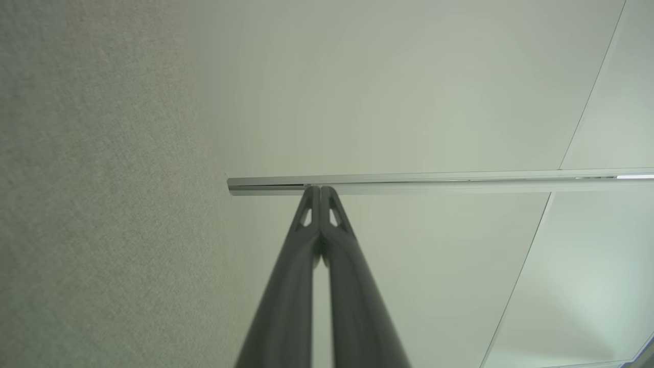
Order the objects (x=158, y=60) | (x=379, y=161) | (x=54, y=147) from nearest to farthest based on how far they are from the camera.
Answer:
(x=54, y=147) → (x=158, y=60) → (x=379, y=161)

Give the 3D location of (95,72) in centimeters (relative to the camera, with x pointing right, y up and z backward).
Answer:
(-16.4, 7.4, -17.0)

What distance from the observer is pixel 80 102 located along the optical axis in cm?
15.8

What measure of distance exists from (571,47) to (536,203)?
0.395 meters

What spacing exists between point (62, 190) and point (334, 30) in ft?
1.709

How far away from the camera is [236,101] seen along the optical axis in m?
0.583

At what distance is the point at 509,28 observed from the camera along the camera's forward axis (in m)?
0.506

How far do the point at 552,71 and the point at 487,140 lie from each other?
0.641ft

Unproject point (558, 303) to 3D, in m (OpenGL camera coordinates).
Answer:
(0.776, -0.430, -0.801)

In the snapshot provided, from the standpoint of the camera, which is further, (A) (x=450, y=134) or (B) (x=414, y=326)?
(B) (x=414, y=326)

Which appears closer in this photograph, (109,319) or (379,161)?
(109,319)

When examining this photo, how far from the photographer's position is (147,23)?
0.229m

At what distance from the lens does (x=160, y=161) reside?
0.783 ft

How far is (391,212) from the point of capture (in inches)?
27.68

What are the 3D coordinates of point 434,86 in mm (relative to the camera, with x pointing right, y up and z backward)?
(240, 200, -558)

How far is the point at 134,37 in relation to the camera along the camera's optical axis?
210mm

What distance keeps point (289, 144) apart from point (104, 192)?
46.6 centimetres

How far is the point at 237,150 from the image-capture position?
63.9cm

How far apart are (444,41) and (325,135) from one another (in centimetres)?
32.6

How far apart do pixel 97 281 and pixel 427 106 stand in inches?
24.15

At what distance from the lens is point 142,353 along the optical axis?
20.1 cm

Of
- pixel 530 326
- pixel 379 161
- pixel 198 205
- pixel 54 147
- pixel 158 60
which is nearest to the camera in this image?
pixel 54 147

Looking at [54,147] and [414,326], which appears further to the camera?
[414,326]
